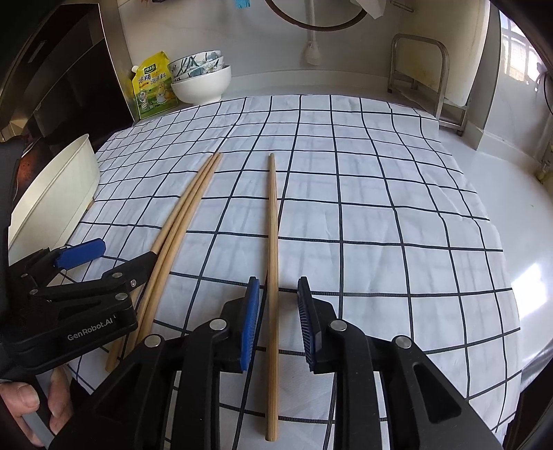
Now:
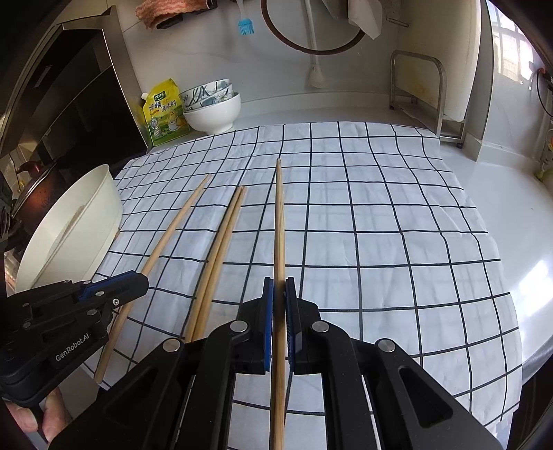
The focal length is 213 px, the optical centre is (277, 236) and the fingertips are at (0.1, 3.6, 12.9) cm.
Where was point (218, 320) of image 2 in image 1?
[175, 298]
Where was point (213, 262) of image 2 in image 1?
[175, 230]
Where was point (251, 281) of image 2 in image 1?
[215, 251]
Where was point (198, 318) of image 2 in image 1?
[152, 290]
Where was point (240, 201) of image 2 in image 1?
[214, 168]
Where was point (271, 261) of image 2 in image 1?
[240, 230]
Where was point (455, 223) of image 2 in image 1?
[454, 205]
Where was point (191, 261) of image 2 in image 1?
[154, 229]
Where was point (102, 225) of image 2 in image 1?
[74, 193]
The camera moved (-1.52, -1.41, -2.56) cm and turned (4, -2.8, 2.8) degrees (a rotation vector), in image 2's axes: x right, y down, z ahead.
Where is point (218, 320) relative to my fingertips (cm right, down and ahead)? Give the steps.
Match in image 1: (175, 298)
Lens distortion: too large to triangulate
Depth ≈ 15.7 cm
Right of the camera ≈ -4.8 cm
Down from the camera ≈ 6.8 cm
Offset = (right, down, depth) - fingertips = (-4.8, 6.8, 15.7) - (0.1, 3.6, 12.9) = (-4.9, 3.2, 2.8) cm
Between the fingers? no
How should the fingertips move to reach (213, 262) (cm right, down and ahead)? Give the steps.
Match in image 1: (175, 230)
Lens distortion: too large to triangulate
Depth ≈ 19.1 cm
Right of the camera ≈ -6.0 cm
Down from the camera ≈ 2.5 cm
Offset = (right, down, depth) - fingertips = (-6.0, 2.5, 19.1) - (0.1, 3.6, 12.9) = (-6.1, -1.1, 6.2) cm
Between the fingers? no
